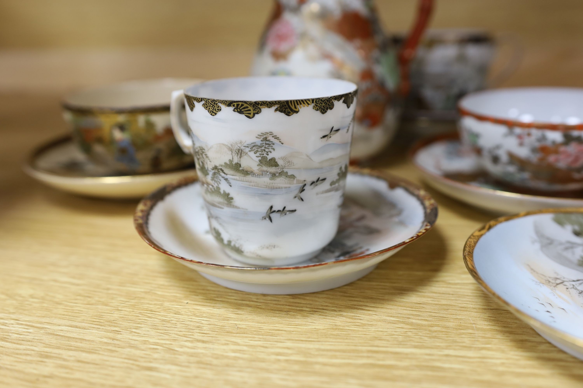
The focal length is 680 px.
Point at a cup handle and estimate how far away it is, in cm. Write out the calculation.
Pixel: (178, 121)
Edge pixels: (174, 91), (185, 153)
Size in the image = √((185 − 174)² + (153 − 91)²) = 63 px
Physical size ≈ 2.7 cm
Distance from the camera = focal length × physical size ÷ size in the image = 680 × 2.7 ÷ 63 = 29.1 cm
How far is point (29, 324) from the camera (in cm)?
24.8
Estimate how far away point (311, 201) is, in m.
0.26
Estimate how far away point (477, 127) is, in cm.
31.9
